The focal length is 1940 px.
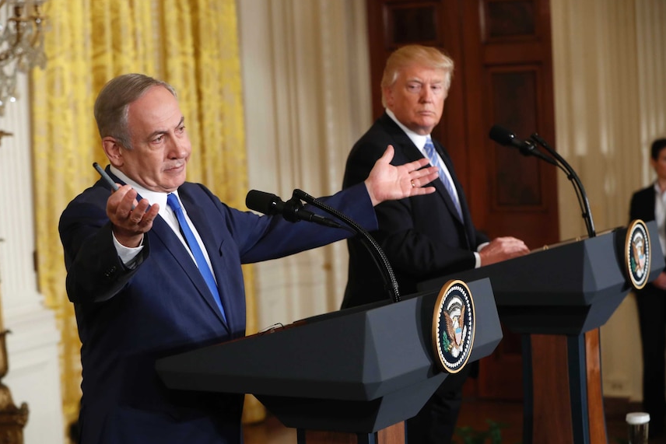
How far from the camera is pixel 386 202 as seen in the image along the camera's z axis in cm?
717

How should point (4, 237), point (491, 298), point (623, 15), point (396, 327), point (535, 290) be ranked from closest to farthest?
point (396, 327) < point (491, 298) < point (535, 290) < point (4, 237) < point (623, 15)

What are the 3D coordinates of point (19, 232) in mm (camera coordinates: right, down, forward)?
(-1468, 47, 9070)

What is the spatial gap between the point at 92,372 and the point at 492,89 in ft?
29.6

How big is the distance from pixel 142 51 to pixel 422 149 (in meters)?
3.27

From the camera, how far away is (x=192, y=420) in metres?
4.45

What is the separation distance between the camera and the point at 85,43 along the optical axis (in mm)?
9804

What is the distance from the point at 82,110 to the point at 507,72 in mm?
4271

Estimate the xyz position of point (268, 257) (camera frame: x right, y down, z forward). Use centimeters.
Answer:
(-18, 10, 534)

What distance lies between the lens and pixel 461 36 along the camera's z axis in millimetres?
13351

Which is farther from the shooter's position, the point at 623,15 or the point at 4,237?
the point at 623,15

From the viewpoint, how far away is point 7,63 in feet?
26.5

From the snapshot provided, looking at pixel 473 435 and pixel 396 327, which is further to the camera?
pixel 473 435

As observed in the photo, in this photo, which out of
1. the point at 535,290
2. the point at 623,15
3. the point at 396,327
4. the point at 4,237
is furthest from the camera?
the point at 623,15

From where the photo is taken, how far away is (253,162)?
507 inches

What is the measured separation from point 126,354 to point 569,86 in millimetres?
8593

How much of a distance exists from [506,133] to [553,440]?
103 centimetres

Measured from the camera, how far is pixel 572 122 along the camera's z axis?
497 inches

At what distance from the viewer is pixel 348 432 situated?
409 centimetres

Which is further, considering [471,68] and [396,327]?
[471,68]

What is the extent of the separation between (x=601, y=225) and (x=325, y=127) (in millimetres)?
2110

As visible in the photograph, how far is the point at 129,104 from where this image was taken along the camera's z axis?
4511 mm

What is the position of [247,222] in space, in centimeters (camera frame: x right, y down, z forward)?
(-23, 0, 530)
